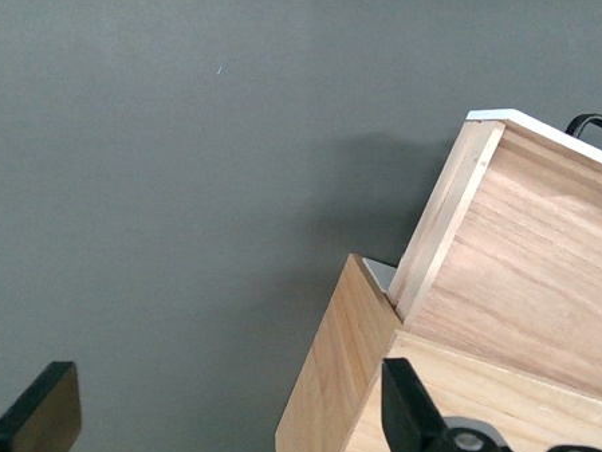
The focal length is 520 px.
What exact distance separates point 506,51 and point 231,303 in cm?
42.1

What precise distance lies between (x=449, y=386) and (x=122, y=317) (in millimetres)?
384

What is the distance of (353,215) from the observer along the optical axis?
0.609 metres

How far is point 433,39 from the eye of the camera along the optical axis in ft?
1.825

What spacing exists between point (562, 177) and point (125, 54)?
1.479 feet

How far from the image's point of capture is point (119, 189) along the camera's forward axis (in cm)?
57.4

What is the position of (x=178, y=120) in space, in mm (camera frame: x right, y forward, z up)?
(-134, 558, 116)

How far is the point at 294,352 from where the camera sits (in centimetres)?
65.3

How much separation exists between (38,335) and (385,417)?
0.582 meters

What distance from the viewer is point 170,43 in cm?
53.3

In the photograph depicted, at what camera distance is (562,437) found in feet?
1.435

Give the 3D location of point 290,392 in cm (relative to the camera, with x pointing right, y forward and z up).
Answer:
(-1.5, 66.9, -20.9)

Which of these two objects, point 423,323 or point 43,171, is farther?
point 43,171

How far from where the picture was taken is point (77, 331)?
2.026 ft

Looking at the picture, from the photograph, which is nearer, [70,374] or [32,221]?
[70,374]

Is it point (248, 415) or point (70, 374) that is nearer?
point (70, 374)

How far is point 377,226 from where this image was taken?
615 millimetres

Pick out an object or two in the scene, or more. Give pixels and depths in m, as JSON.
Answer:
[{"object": "cabinet", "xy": [343, 408], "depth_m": 0.454}]
